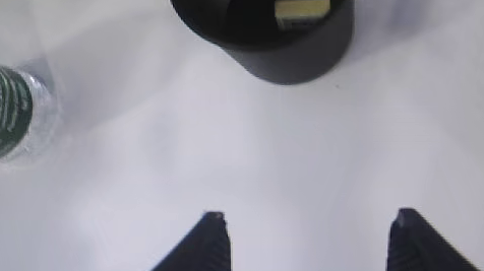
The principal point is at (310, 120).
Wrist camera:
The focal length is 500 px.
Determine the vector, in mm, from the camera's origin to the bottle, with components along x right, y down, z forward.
(-162, -9, 271)
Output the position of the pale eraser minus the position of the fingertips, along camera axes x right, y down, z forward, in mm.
(-3, -87, 158)
